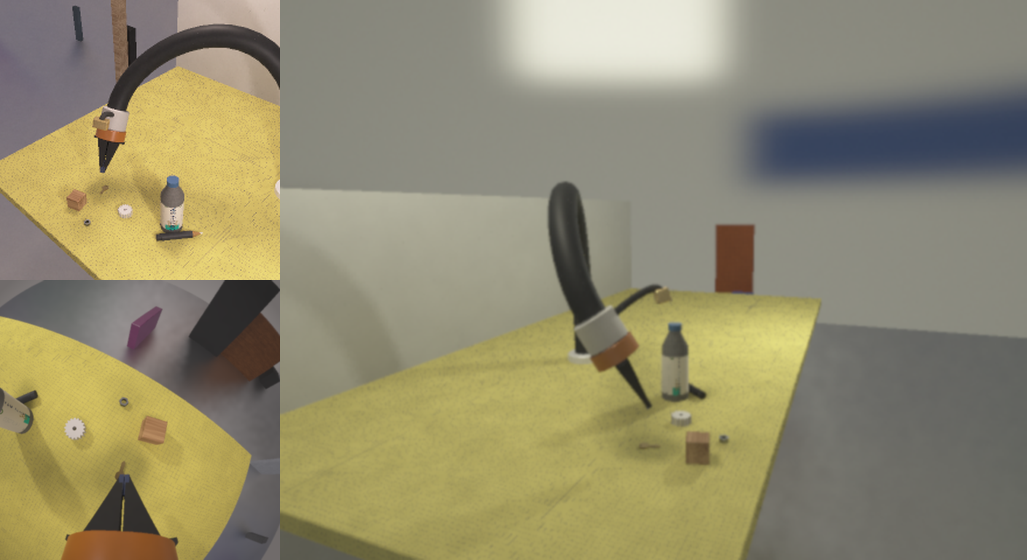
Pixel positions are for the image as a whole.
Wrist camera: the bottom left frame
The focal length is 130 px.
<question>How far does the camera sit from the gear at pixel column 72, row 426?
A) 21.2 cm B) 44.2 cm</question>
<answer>A)</answer>
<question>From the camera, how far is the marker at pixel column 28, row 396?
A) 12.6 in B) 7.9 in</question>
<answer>B)</answer>
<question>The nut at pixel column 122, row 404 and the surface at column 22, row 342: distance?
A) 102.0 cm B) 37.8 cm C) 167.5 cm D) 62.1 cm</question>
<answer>B)</answer>
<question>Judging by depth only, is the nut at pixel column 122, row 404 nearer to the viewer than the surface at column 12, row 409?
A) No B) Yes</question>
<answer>A)</answer>
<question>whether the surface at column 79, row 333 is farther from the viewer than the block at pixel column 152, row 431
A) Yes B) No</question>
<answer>A)</answer>
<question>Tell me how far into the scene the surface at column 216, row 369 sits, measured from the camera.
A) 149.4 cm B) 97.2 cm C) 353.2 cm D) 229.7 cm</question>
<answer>A)</answer>
